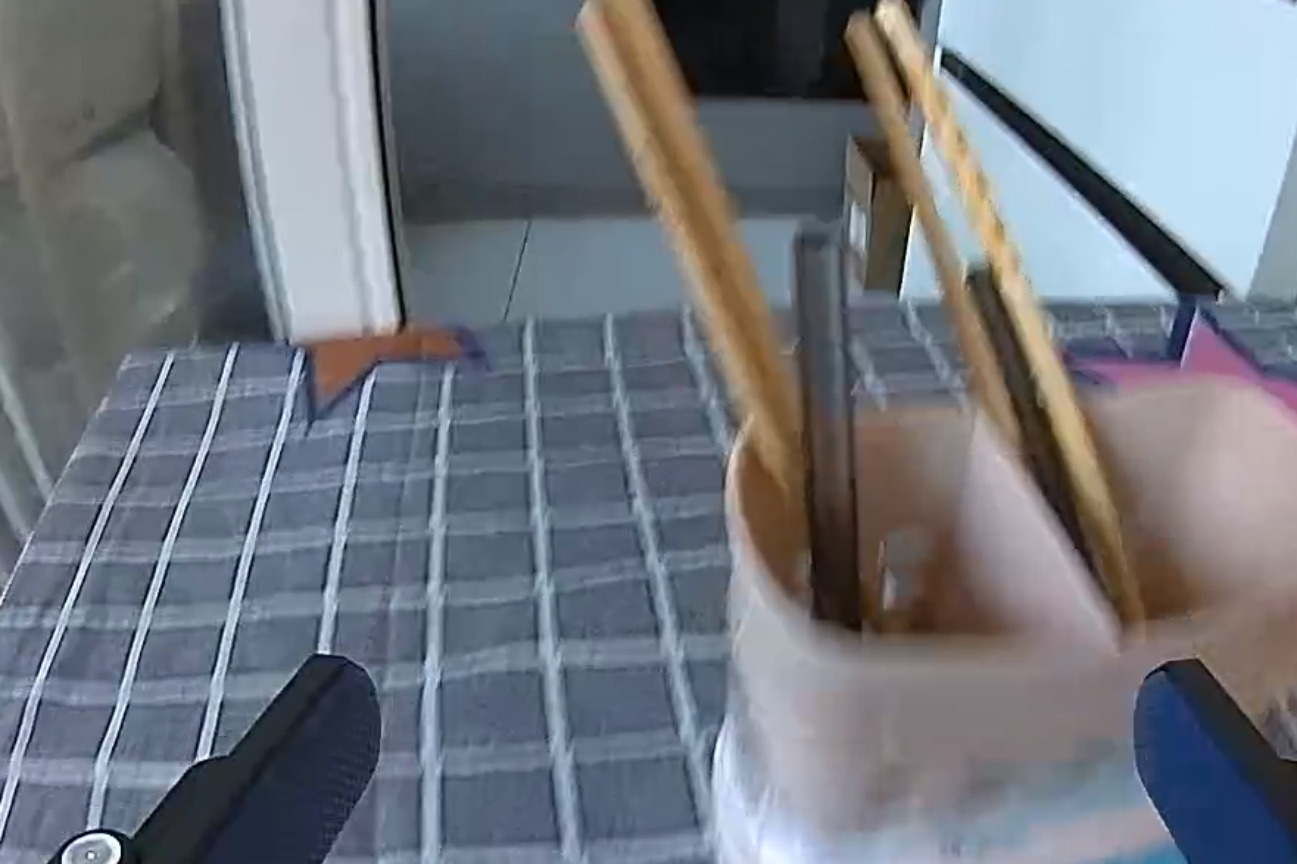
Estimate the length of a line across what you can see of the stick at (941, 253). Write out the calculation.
Physical size ≈ 11.4 cm
Edges: (857, 15), (1010, 446)
Size in pixels = √((1010 − 857)² + (446 − 15)²) = 457 px
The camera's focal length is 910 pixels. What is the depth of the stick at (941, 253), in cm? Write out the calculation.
Depth = focal length × physical size ÷ size in pixels = 910 × 11.4 ÷ 457 = 22.7 cm
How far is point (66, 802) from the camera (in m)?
0.22
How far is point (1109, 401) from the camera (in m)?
0.23
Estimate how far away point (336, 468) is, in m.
0.38
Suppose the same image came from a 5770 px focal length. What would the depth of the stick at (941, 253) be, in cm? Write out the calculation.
Depth = focal length × physical size ÷ size in pixels = 5770 × 11.4 ÷ 457 = 143.9 cm
